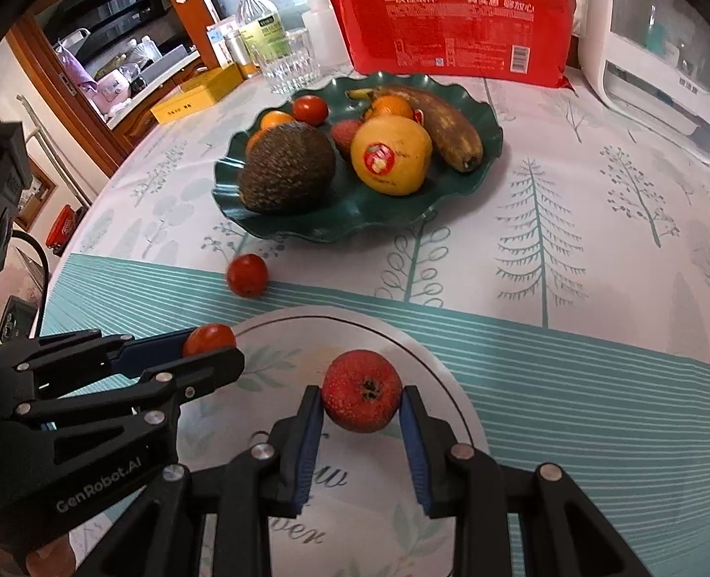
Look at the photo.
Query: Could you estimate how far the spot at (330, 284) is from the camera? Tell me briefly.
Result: The camera is 18.3 cm from the spot at (330, 284).
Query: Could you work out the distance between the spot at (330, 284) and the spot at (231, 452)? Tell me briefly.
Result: About 11.7 cm, straight-line.
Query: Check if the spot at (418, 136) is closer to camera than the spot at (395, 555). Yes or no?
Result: No.
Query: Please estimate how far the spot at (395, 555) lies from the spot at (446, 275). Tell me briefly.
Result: Best guess: 15.5 cm.
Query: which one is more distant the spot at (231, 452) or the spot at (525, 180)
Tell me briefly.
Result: The more distant is the spot at (525, 180).
